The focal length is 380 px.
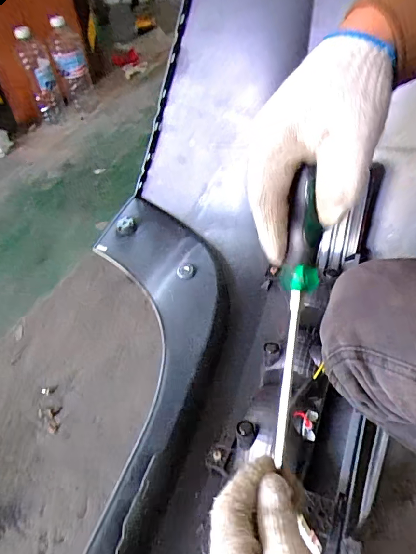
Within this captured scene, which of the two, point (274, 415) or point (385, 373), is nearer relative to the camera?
point (385, 373)

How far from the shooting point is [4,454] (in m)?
0.559

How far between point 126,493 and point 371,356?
32.5 centimetres

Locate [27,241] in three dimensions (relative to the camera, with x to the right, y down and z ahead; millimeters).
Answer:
(-428, -85, 911)

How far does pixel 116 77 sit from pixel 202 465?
1437 millimetres

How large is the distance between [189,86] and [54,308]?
0.477 metres

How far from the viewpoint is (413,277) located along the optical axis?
1.096 feet

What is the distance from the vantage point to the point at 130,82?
1.483m

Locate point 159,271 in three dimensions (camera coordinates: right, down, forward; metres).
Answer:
(-0.079, -0.008, 0.628)

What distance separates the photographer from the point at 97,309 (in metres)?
0.737

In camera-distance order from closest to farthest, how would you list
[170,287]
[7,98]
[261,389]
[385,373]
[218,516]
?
[218,516] < [385,373] < [261,389] < [170,287] < [7,98]

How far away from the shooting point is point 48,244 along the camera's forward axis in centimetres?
90.4

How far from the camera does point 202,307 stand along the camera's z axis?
1.965 ft

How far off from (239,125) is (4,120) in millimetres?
1004

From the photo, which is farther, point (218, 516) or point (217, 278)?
point (217, 278)

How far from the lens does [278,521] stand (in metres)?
0.267

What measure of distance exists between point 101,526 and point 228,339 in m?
0.303

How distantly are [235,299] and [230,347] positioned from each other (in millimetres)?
80

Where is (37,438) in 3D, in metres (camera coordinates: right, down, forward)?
(-0.257, 0.244, 0.578)

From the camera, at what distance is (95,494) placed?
0.524 m

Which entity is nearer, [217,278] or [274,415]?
[274,415]

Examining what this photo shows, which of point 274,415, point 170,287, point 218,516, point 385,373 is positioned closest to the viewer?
point 218,516

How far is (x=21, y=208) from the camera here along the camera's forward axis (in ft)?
3.281
